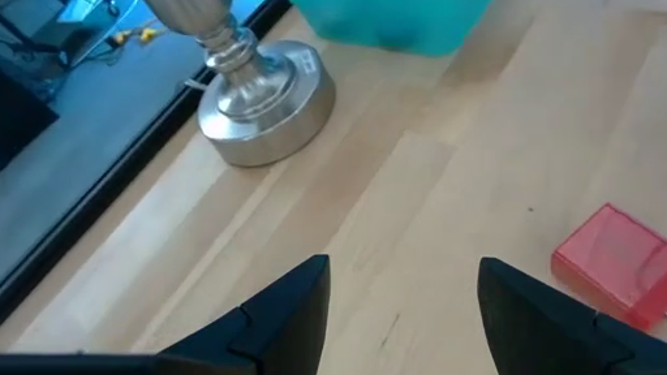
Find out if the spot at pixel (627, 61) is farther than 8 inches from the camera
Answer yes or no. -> yes
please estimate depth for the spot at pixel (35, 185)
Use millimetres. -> approximately 2231 millimetres
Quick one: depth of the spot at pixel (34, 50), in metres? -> approximately 2.948 metres
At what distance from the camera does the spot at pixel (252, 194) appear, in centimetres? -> approximately 36.6 centimetres
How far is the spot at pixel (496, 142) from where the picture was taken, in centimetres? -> approximately 30.2 centimetres
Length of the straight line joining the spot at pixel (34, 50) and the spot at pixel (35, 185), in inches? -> approximately 49.0 inches
